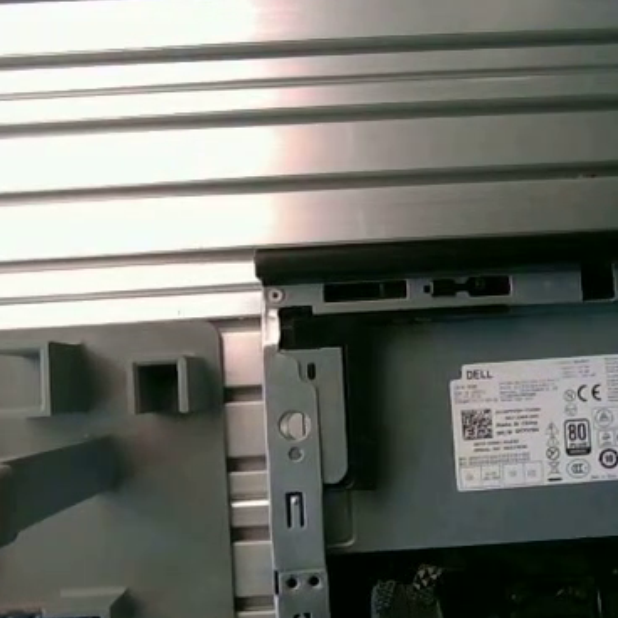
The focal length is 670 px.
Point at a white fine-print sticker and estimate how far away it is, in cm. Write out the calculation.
Position in the image: (595, 418)
Opposite edges: (560, 357), (570, 483)
Size in pixels = sqrt((570 - 560)^2 + (483 - 357)^2) = 126 px
True size ≈ 4.3 cm
Depth = focal length * true size / size in pixels = 670 * 4.3 / 126 = 22.9 cm
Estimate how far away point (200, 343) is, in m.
0.377
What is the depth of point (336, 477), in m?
0.211
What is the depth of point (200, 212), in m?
0.383
